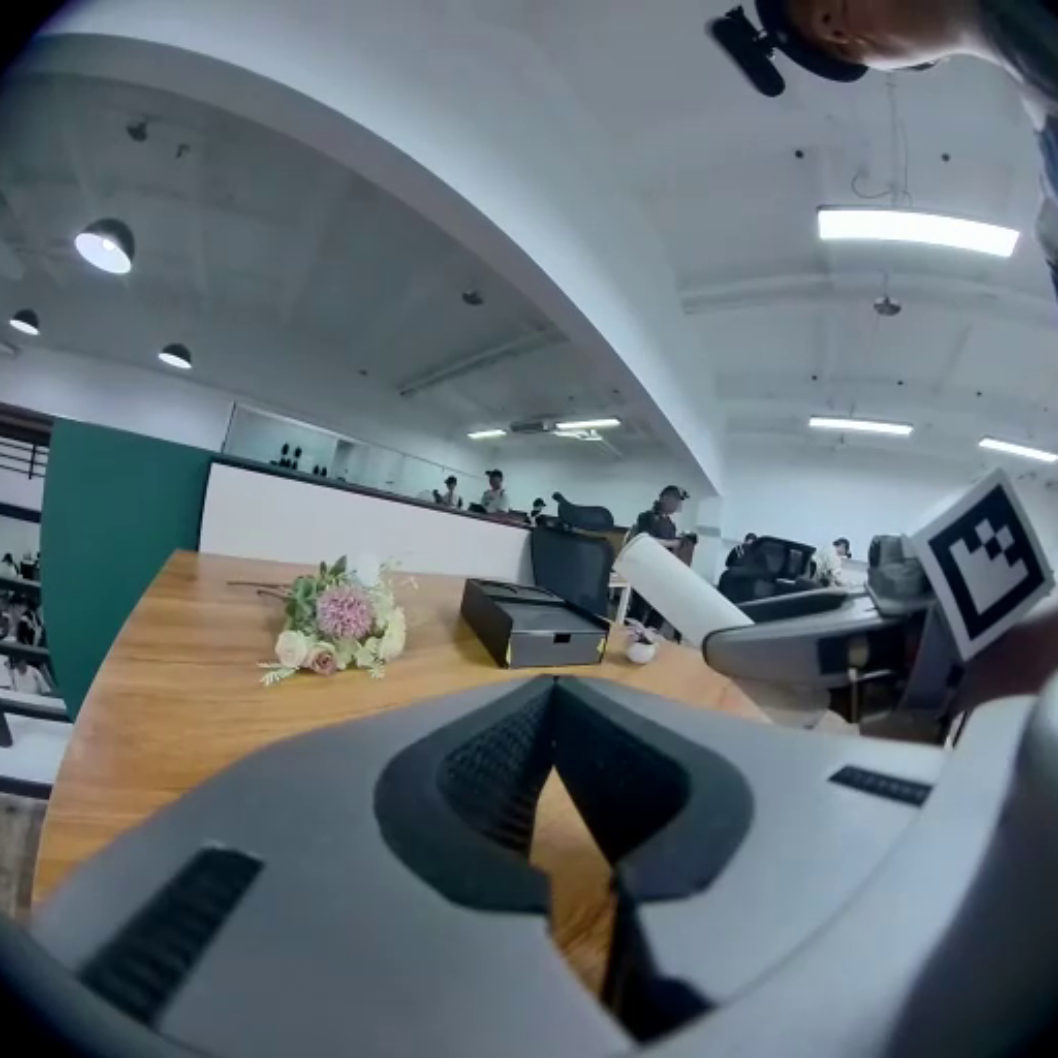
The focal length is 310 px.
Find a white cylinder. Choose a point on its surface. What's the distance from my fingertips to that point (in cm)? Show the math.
Where the fingertips would meet: at (569, 670), depth ≈ 11.0 cm
White cylinder: at (678, 594), depth ≈ 18.7 cm
Ahead = object depth − fingertip depth = 18.7 − 11.0 = 7.7 cm
Right of the fingertips ≈ 7.5 cm
Down from the fingertips ≈ -1.1 cm
Distance = √(ahead² + right² + down²) = √(7.7² + 7.5² + (-1.1)²) = 10.8 cm
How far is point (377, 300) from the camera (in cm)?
312.3
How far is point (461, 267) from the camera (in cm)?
256.2
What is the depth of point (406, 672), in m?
0.361
